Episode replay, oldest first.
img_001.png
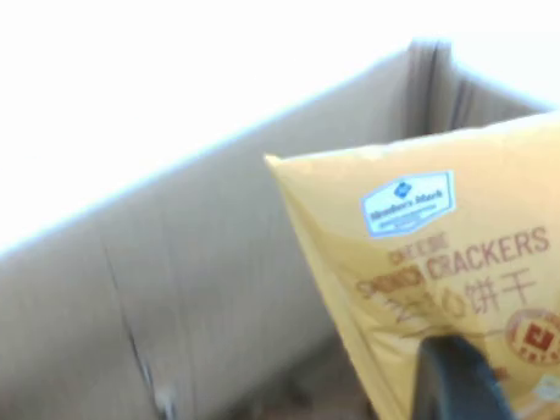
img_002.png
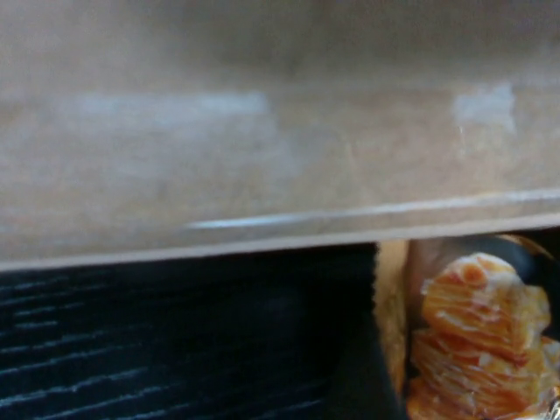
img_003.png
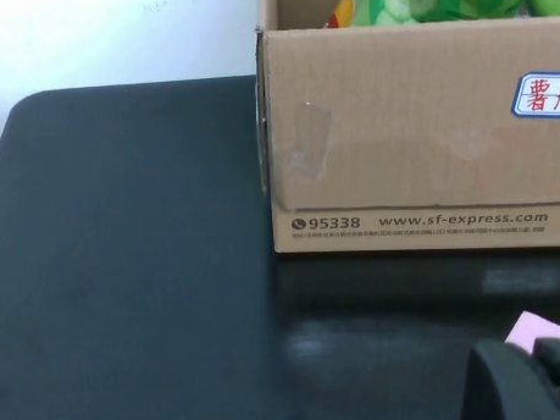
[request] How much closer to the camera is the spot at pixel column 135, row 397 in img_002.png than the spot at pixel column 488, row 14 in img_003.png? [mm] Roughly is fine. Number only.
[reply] 263
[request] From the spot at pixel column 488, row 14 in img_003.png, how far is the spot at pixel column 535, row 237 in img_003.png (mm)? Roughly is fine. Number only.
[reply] 131
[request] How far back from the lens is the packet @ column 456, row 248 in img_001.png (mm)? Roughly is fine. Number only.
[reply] 108
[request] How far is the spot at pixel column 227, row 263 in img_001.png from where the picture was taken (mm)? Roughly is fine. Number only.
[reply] 323
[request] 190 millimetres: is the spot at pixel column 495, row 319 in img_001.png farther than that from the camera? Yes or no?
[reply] no
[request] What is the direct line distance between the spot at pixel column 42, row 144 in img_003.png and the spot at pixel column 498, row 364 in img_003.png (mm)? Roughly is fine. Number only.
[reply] 492
